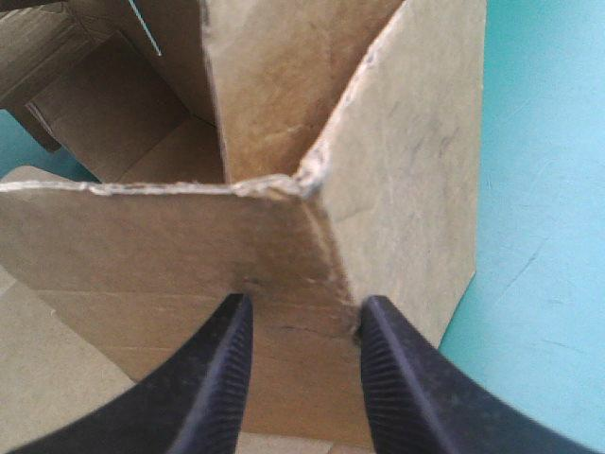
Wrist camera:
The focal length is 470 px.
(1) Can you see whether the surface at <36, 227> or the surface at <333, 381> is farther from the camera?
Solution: The surface at <333, 381>
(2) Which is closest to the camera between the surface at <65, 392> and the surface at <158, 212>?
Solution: The surface at <158, 212>
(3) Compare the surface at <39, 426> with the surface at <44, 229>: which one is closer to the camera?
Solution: The surface at <44, 229>
